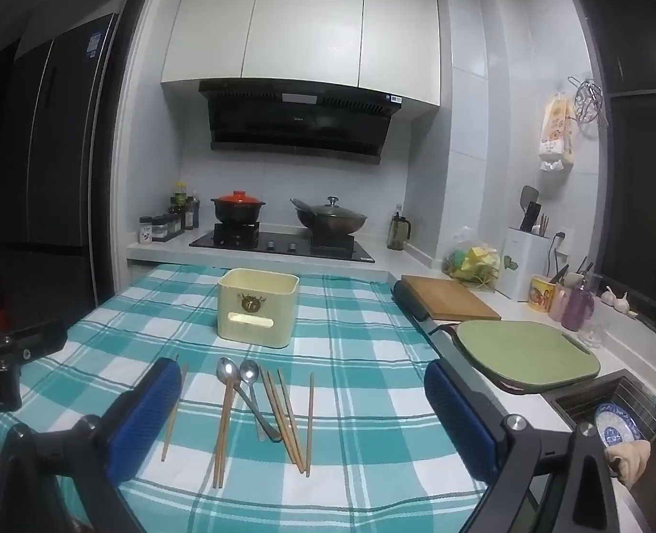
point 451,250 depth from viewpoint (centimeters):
112
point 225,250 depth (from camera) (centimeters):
109
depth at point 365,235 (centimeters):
165
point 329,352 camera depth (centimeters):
61
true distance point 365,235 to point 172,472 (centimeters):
151
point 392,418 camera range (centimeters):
43
